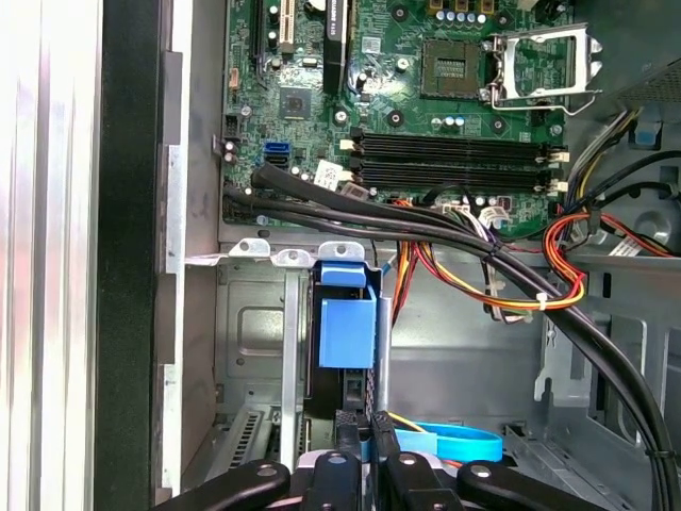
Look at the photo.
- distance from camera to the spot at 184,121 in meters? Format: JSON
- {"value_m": 0.145}
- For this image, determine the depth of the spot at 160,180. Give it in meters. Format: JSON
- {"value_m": 0.141}
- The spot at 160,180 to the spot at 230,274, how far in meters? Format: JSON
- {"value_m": 0.172}
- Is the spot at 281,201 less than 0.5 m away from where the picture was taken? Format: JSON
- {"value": true}
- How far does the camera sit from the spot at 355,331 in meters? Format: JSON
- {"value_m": 0.158}
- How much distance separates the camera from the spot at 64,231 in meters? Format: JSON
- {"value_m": 0.304}
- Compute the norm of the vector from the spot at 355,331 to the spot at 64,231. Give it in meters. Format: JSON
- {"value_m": 0.258}
